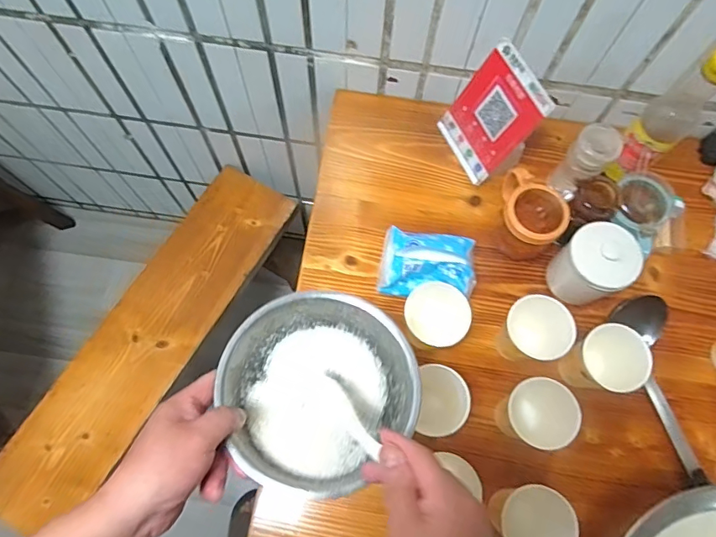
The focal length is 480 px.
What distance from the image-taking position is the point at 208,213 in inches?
41.59

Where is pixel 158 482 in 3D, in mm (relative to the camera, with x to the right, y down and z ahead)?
(-142, 152, 341)

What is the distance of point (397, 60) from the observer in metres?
0.73

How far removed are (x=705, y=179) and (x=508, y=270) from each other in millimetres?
347

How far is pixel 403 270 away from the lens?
635 mm

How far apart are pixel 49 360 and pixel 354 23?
1194mm

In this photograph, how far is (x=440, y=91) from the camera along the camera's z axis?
762mm

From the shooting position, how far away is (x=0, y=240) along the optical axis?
137.9 cm

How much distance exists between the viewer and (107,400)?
926 millimetres

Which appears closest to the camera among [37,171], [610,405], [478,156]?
[610,405]

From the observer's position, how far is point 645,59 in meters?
0.66

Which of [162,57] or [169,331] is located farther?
[169,331]

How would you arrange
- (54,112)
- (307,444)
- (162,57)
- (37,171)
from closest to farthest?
(307,444) < (162,57) < (54,112) < (37,171)

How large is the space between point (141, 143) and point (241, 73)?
1.290ft

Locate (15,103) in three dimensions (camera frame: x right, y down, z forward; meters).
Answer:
(-0.729, -0.351, 1.023)

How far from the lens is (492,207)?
0.73m

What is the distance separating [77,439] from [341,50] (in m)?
0.83

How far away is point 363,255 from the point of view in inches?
27.95

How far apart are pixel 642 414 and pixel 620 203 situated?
0.915 feet

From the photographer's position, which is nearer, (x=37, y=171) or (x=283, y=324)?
(x=283, y=324)

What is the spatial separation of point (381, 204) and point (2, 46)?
0.74 metres

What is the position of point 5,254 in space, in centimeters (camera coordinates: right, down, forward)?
(-102.4, -4.2, 139.2)

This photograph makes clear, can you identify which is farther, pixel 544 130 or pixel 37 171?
pixel 37 171
